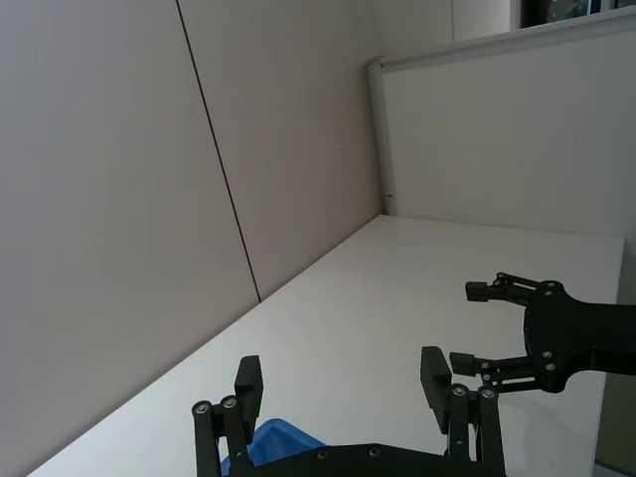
range to the spot at pixel (337, 136) (mm): 823
range delta the spot at pixel (218, 251) minus the spot at pixel (301, 406) (mm): 154
depth of the spot at pixel (80, 315) (mm): 466
line length the spot at pixel (301, 406) to the spot at pixel (289, 167) (mm): 420
depth reading for the spot at pixel (253, 153) (mm): 652
